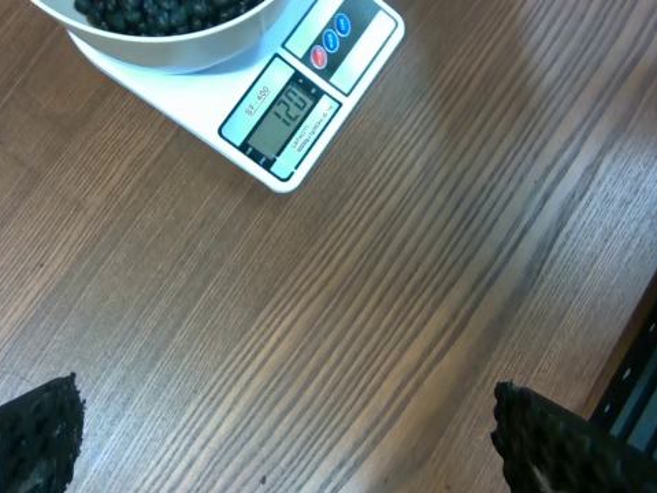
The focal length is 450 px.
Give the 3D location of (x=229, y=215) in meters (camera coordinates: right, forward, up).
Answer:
(-0.067, 0.294, 0.021)

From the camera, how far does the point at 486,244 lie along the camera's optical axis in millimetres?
317

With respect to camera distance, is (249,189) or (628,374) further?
(628,374)

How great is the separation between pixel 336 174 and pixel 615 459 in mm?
255

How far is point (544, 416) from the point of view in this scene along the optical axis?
8.4 cm

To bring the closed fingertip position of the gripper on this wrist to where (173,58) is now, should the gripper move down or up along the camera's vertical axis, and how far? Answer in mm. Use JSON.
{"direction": "up", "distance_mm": 128}

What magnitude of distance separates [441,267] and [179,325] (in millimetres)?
180

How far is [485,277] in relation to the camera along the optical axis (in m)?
0.315

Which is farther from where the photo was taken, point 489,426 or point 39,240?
point 489,426

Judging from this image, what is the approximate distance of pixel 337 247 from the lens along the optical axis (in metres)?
0.302

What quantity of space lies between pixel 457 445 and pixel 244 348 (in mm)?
157

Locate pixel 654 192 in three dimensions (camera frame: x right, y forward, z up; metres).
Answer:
(0.239, 0.339, 0.040)

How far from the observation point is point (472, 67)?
32.8cm

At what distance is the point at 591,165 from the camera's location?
1.096ft

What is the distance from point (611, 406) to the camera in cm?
31.4

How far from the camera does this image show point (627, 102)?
0.343 metres

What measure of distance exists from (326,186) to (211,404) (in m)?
0.162

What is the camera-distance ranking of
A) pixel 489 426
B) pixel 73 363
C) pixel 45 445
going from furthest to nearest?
1. pixel 489 426
2. pixel 73 363
3. pixel 45 445

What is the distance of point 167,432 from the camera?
276 millimetres

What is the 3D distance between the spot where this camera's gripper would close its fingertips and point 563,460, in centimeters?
5.0

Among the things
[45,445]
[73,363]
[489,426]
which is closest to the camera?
[45,445]

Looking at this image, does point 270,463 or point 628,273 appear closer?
point 270,463

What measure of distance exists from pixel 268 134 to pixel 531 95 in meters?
0.196

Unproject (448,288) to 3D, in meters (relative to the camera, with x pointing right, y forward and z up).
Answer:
(0.081, 0.310, -0.029)

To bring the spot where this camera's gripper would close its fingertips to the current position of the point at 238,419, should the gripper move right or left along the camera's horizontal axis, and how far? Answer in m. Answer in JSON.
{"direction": "left", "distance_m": 0.051}

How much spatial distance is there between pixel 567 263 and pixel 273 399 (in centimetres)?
22.6

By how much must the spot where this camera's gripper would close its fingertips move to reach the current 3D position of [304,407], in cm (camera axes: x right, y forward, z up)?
(-0.9, 19.5, -7.1)
